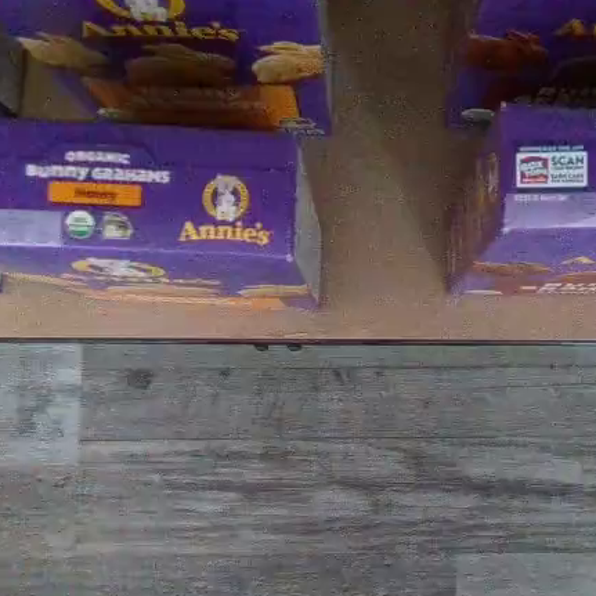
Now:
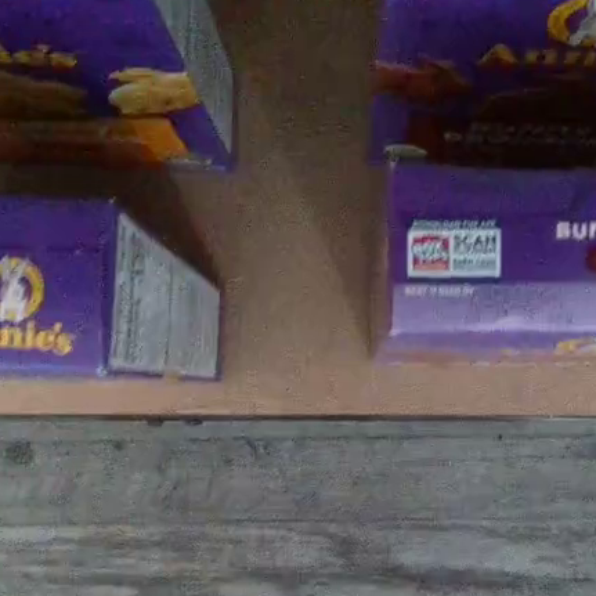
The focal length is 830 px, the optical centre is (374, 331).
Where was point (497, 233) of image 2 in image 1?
[584, 154]
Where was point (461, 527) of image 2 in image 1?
[518, 444]
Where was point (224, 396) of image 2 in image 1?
[322, 324]
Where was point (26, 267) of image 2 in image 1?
[235, 182]
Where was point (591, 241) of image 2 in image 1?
out of view
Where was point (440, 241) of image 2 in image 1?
[541, 160]
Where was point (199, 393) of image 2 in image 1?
[303, 322]
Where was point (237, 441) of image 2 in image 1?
[324, 370]
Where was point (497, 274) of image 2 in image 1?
[584, 185]
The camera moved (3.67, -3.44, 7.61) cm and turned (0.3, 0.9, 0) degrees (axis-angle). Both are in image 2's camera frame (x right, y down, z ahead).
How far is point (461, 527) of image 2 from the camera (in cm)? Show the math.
In image 1: (518, 444)
Lens distortion: small
With the camera's turn undone = (518, 444) rotated by (-0.3, -0.9, 0) degrees = (505, 448)
Parallax in y = 448 - 527 = -79 px
Pixels from centre = 448 - 331 = 117 px
Depth = (focal length * move down - pixels from centre * move ahead) / parallax = (830 * (-3.44) - 117 * 7.61) / (-79) = (-2855.2 - 890.37) / (-79) = -3745.57 / (-79) = 47.4 cm
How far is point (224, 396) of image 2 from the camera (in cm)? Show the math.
In image 1: (322, 324)
Lens distortion: small
With the camera's turn undone = (322, 324) rotated by (-0.3, -0.9, 0) degrees = (309, 328)
Parallax in x = 309 - 224 = 85 px
Pixels from centre = 309 - 374 = -65 px
Depth = (focal length * move right - pixels from centre * move ahead) / parallax = (830 * 3.67 - (-65) * 7.61) / 85 = (3046.1 - (-494.65)) / 85 = 3540.75 / 85 = 41.7 cm
